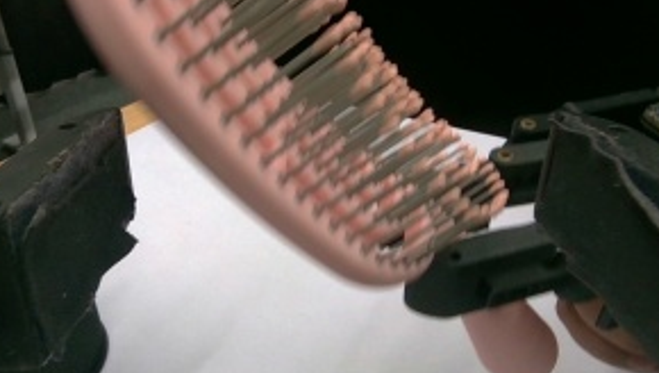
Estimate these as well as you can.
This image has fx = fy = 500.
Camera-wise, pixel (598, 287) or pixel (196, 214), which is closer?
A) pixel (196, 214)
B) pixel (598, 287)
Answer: B) pixel (598, 287)
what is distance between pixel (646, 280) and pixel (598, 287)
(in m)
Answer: 0.011 m
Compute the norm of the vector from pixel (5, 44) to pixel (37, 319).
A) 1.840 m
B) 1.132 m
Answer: A) 1.840 m
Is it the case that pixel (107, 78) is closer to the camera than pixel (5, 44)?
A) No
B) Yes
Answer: A) No
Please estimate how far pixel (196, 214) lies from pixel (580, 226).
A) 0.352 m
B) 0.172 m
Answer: A) 0.352 m
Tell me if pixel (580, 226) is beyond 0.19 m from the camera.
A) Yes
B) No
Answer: B) No
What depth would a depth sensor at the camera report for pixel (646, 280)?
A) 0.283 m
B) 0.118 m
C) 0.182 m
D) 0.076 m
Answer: D) 0.076 m
